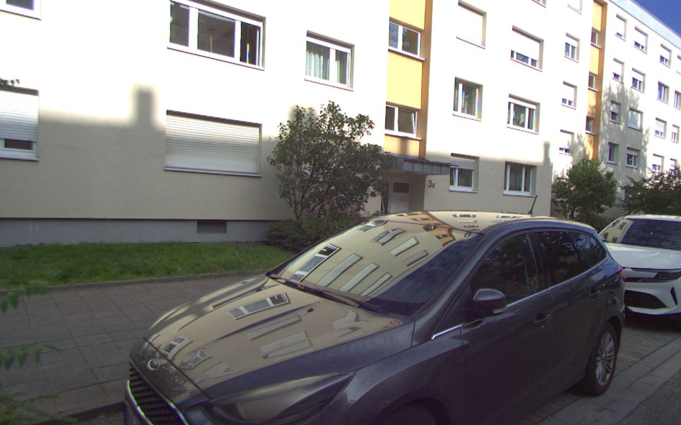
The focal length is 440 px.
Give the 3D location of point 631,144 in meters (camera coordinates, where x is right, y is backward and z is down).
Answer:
(21.02, -31.56, -4.74)

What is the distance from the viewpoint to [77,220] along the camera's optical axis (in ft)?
31.4

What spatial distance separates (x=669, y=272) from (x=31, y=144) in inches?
456

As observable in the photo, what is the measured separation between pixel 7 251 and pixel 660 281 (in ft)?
33.5

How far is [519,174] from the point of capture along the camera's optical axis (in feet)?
66.0

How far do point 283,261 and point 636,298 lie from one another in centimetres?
530

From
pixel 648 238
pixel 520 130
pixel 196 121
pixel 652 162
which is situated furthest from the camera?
pixel 652 162

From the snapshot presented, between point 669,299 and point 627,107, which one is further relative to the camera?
point 627,107

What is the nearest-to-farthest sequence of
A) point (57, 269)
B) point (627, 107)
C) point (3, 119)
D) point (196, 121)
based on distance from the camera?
point (57, 269) < point (3, 119) < point (196, 121) < point (627, 107)

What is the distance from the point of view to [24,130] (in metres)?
9.04

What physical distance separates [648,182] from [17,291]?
3967cm

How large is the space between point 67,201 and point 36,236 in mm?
906

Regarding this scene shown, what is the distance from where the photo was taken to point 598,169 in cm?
2418

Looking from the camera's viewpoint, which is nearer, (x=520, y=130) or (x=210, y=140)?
(x=210, y=140)

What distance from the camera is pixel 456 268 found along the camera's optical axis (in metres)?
4.64

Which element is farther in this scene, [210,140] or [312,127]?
[210,140]

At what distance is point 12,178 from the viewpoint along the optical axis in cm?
881

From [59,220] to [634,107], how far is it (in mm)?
36243

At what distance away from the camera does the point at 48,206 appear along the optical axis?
9186 mm

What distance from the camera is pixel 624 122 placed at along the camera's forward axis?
3057 centimetres

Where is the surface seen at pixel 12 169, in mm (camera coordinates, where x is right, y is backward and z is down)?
(-6532, -8814, -816)

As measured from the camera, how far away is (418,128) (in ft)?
52.5

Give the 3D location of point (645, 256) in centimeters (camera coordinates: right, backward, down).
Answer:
(418, -596, 57)
